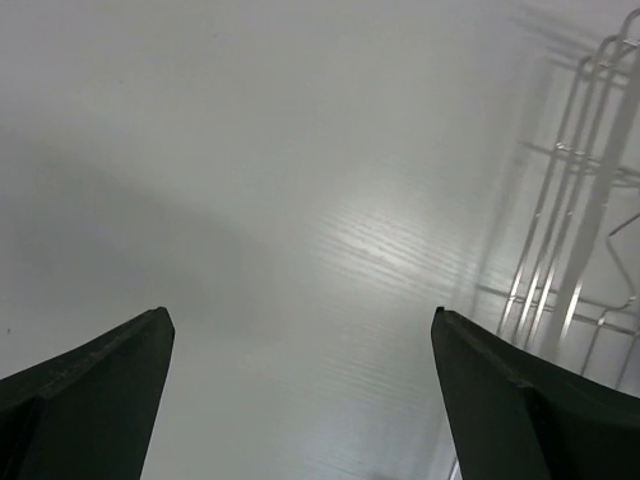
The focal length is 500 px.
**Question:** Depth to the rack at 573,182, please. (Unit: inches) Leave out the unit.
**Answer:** 14.3

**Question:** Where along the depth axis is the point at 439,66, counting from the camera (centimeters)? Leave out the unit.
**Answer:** 34.3

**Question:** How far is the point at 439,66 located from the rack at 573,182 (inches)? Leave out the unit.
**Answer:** 5.1

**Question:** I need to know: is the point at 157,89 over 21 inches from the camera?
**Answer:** No

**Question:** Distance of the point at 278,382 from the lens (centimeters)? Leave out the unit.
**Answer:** 34.1

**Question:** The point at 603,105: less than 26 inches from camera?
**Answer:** Yes

